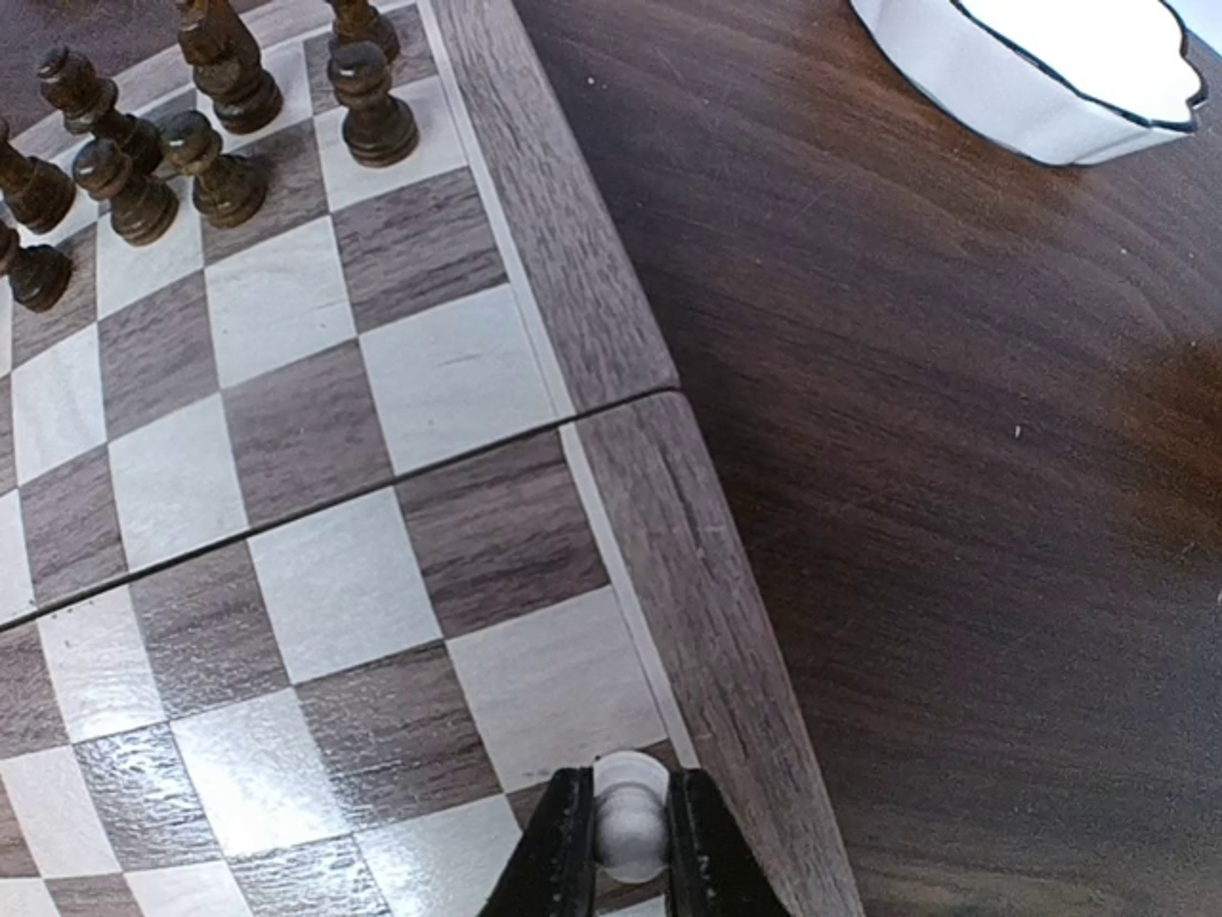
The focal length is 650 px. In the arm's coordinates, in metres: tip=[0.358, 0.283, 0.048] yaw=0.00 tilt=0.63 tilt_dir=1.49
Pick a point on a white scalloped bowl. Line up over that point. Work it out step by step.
White scalloped bowl: pixel (1066, 81)
Going straight down, the gripper lands at: (630, 800)
Error right in the picture ≈ 0.116 m
Error up in the picture ≈ 0.153 m
Picture right, in the arm's axes = (cos(yaw), sin(yaw)) = (cos(0.00), sin(0.00)) = (1.000, 0.000)
Picture up, in the arm's axes = (-sin(yaw), cos(yaw)) = (0.000, 1.000)
Move = error right × picture right + error up × picture up = 0.116 × (1.000, 0.000) + 0.153 × (0.000, 1.000) = (0.116, 0.153) m
Goal = tip + move = (0.358, 0.283) + (0.116, 0.153) = (0.474, 0.436) m
Length of the move = √(0.116² + 0.153²) = 0.192 m
Already lined up (within 0.02 m)? 0.192 ≥ 0.02, so no
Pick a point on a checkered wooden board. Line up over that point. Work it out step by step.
Checkered wooden board: pixel (218, 383)
Going straight down, the gripper lands at: (630, 800)
Error right in the picture ≈ -0.080 m
Error up in the picture ≈ 0.072 m
Picture right, in the arm's axes = (cos(yaw), sin(yaw)) = (cos(0.00), sin(0.00)) = (1.000, 0.000)
Picture up, in the arm's axes = (-sin(yaw), cos(yaw)) = (0.000, 1.000)
Move = error right × picture right + error up × picture up = -0.080 × (1.000, 0.000) + 0.072 × (0.000, 1.000) = (-0.080, 0.072) m
Goal = tip + move = (0.358, 0.283) + (-0.080, 0.072) = (0.278, 0.355) m
Length of the move = √((-0.080)² + 0.072²) = 0.108 m
Already lined up (within 0.02 m)? 0.108 ≥ 0.02, so no
